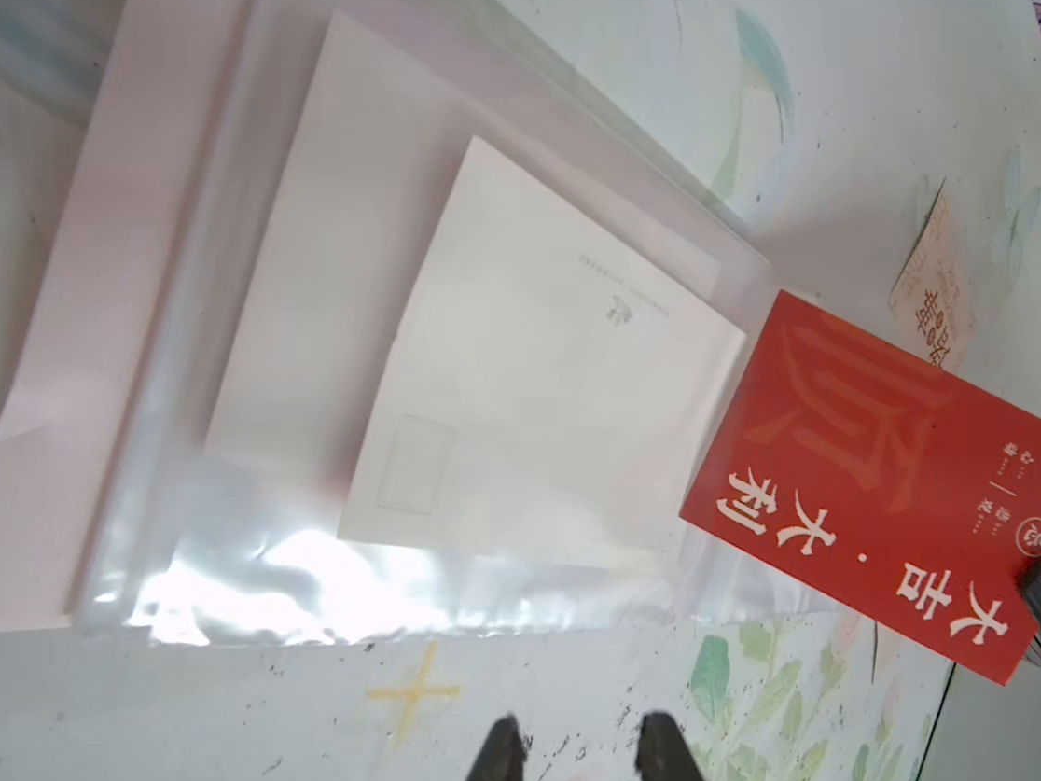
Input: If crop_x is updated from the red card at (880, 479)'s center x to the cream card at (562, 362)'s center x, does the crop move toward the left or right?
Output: Left.
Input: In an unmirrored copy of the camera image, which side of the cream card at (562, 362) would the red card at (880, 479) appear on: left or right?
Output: Right.
